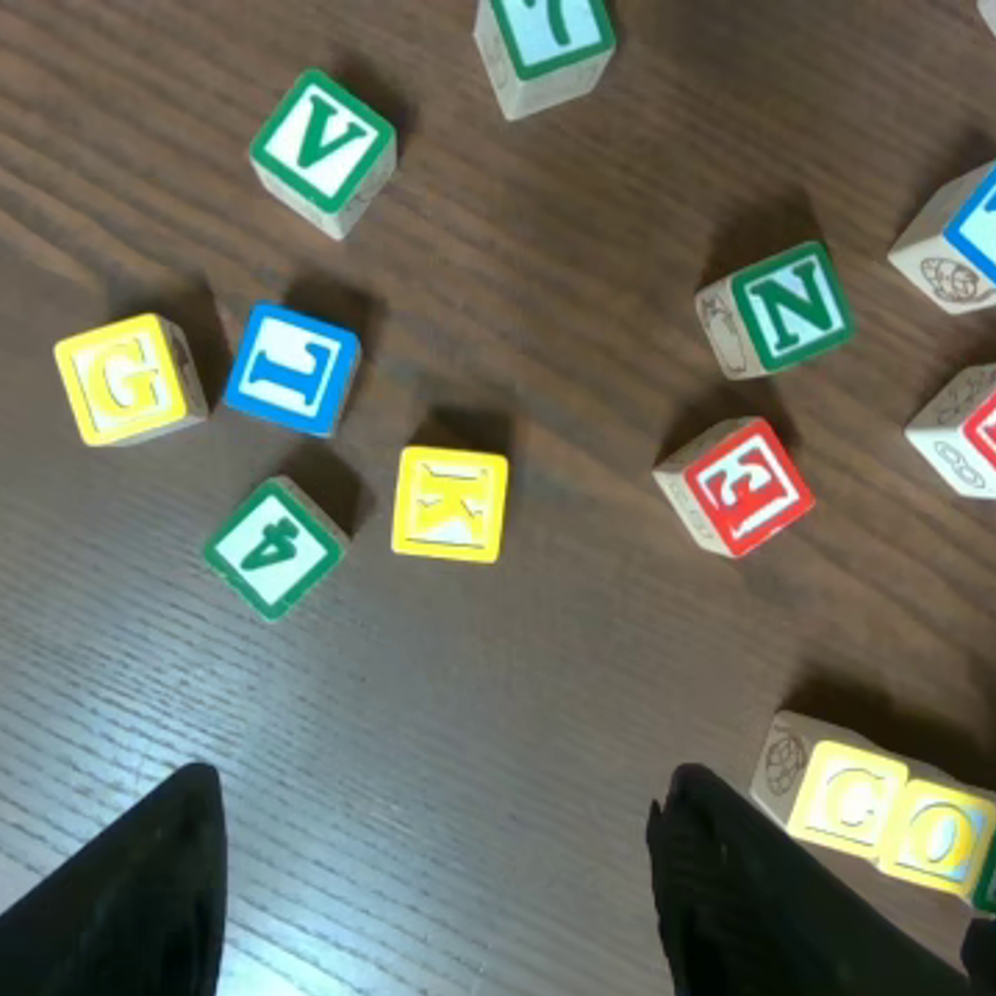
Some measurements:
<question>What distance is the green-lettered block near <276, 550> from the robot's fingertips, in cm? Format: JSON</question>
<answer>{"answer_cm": 16.3}</answer>
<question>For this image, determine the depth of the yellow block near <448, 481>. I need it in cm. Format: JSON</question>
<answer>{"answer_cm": 25.1}</answer>
